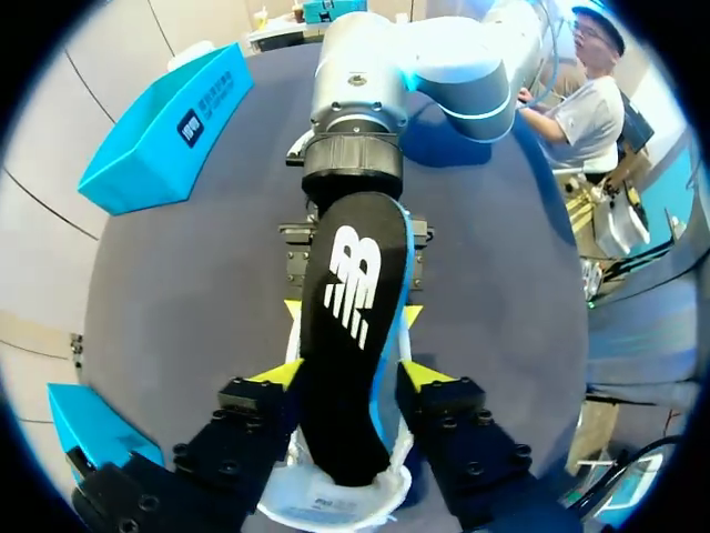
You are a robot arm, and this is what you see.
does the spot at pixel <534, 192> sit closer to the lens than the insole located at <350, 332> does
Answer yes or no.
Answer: No.
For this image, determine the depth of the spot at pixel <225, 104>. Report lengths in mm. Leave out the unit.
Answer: 331
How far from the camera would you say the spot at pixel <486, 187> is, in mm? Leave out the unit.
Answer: 282
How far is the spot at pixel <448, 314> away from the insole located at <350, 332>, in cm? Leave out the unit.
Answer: 15.7
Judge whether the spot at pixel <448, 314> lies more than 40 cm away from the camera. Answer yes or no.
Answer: No.
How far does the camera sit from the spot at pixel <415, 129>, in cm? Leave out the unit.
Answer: 31.9
